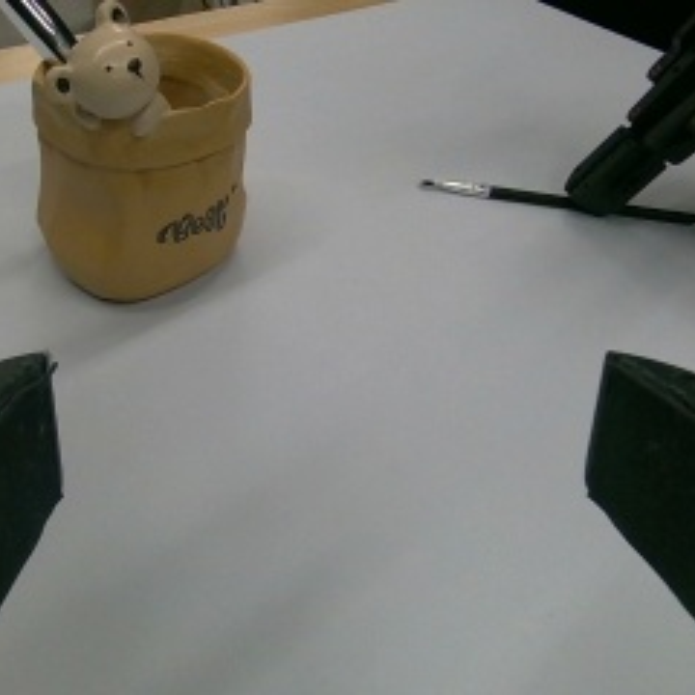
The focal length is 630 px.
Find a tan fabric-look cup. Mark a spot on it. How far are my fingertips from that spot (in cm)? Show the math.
Where the fingertips would meet: pixel (312, 389), depth ≈ 11.4 cm
Tan fabric-look cup: pixel (140, 209), depth ≈ 22.2 cm
Ahead = object depth − fingertip depth = 22.2 − 11.4 = 10.8 cm
Right of the fingertips ≈ -5.1 cm
Down from the fingertips ≈ -5.6 cm
Distance = √(ahead² + right² + down²) = √(10.8² + (-5.1)² + (-5.6)²) = 13.2 cm
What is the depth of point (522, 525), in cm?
20.0
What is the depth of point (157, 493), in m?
0.196
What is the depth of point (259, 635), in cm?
16.9
